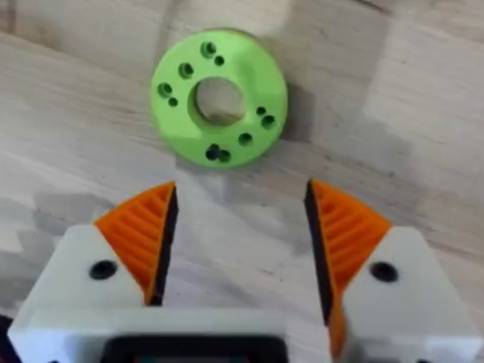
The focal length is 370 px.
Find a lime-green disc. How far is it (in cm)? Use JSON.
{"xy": [218, 53], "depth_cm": 22.1}
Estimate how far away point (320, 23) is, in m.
0.224
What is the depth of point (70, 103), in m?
0.270
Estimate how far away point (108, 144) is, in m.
0.281
